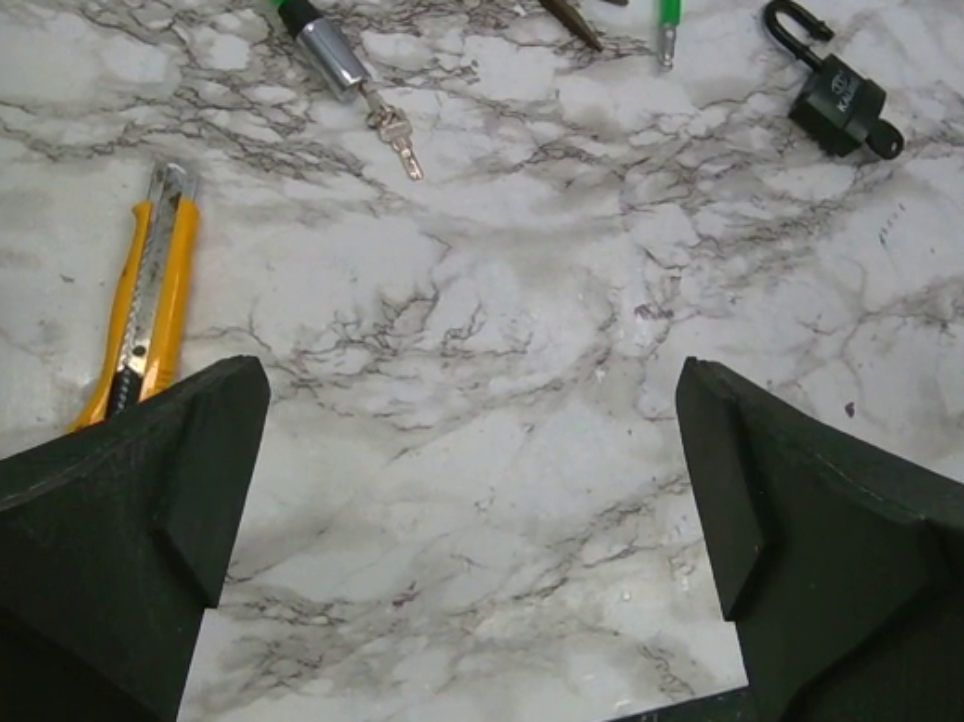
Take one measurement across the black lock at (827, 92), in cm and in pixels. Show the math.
Actual size ≈ 12.5 cm
Opposite edges: (764, 20), (885, 158)
Size in the image = √((885 - 764)² + (158 - 20)²) = 184 px
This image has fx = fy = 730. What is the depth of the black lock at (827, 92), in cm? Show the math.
Depth = focal length × actual size / size in the image = 730 × 12.5 / 184 = 49.6 cm
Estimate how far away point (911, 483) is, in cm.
8.3
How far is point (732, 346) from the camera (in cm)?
43.6
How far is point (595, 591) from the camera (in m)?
0.378
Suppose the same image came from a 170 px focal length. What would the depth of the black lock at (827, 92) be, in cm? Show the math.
Depth = focal length × actual size / size in the image = 170 × 12.5 / 184 = 11.5 cm
